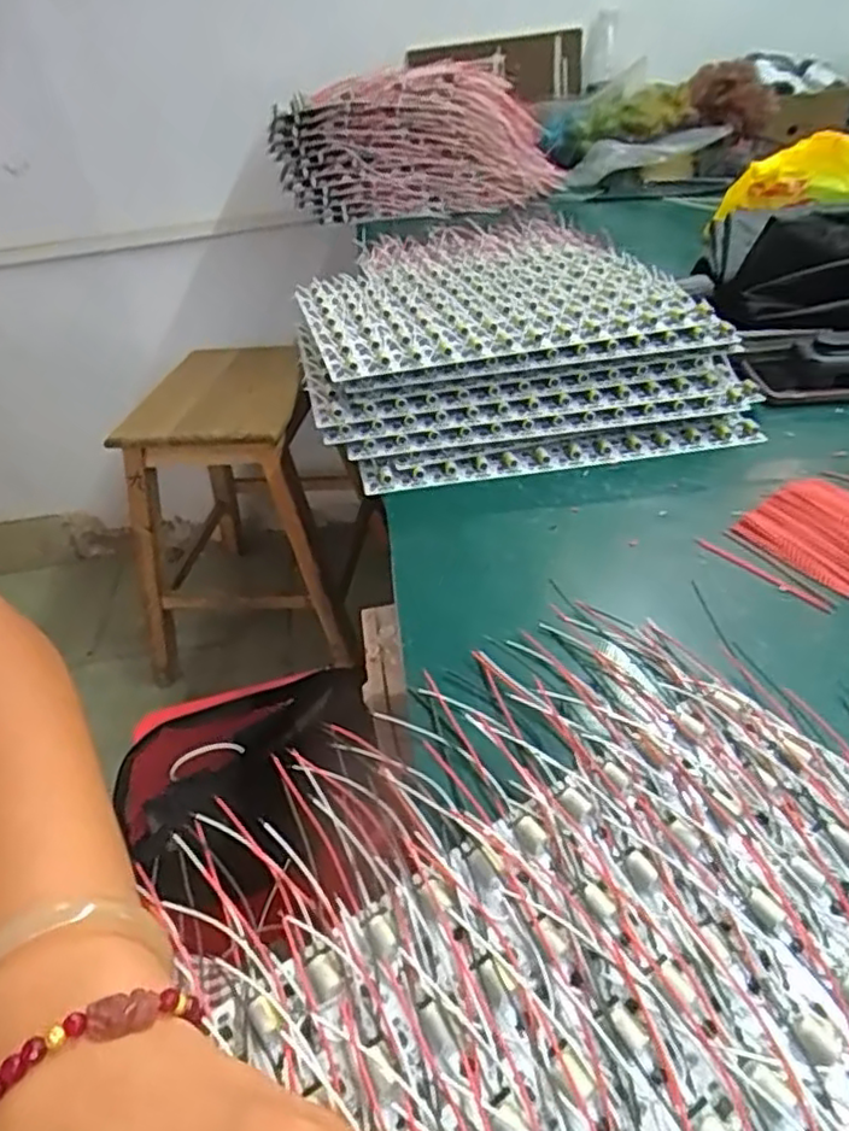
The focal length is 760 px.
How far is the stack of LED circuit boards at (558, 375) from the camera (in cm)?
63.0
